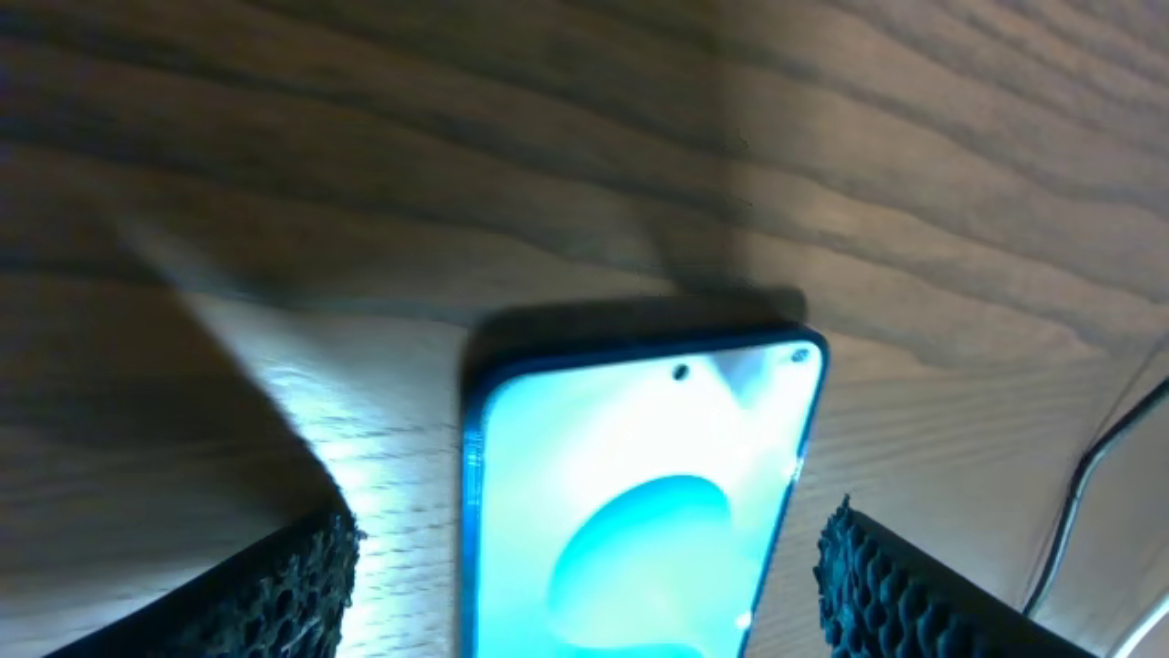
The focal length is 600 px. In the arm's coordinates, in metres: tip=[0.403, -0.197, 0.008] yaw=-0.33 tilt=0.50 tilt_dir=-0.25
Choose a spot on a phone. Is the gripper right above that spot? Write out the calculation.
Phone: pixel (634, 445)
Spot straight below the gripper: (554, 500)
Error right in the image ≈ 0.015 m
Error up in the image ≈ 0.007 m
Image right, in the arm's axes = (cos(yaw), sin(yaw)) = (cos(-0.33), sin(-0.33)) = (0.946, -0.324)
Image up, in the arm's axes = (-sin(yaw), cos(yaw)) = (0.324, 0.946)
Move = error right × image right + error up × image up = 0.015 × (0.946, -0.324) + 0.007 × (0.324, 0.946) = (0.016, 0.002) m
Goal = tip + move = (0.403, -0.197) + (0.016, 0.002) = (0.419, -0.195) m
Length of the move = √(0.016² + 0.002²) = 0.016 m
Lined up (within 0.02 m)? 0.016 < 0.02, so yes
